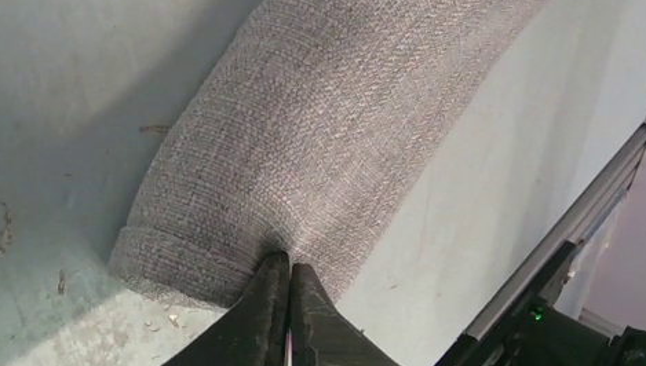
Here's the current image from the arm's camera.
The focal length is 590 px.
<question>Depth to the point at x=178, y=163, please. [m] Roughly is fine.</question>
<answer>0.12 m.</answer>
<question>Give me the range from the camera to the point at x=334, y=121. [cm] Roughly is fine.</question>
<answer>13 cm.</answer>
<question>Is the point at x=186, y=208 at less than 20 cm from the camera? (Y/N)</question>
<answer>Y.</answer>
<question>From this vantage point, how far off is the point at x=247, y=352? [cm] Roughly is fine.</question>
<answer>9 cm.</answer>
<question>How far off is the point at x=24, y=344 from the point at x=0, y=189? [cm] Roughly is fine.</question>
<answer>4 cm.</answer>
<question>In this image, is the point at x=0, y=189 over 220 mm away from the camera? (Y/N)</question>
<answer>N.</answer>
